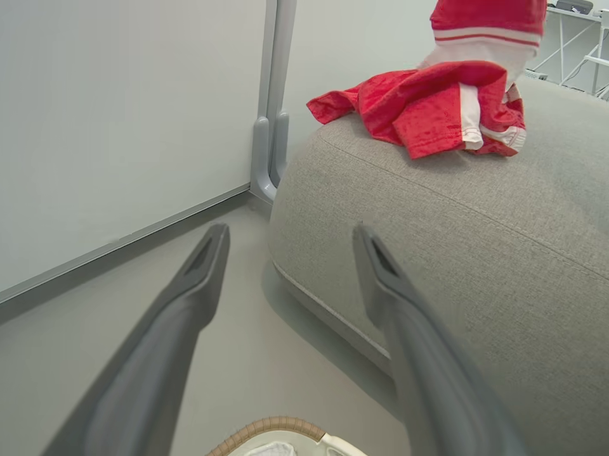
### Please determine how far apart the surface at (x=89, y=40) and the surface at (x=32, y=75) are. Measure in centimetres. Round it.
about 8 cm

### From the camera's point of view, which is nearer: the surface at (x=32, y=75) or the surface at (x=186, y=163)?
the surface at (x=32, y=75)

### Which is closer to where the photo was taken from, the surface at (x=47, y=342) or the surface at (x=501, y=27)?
the surface at (x=501, y=27)

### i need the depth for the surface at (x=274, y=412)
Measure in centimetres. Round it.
about 43 cm

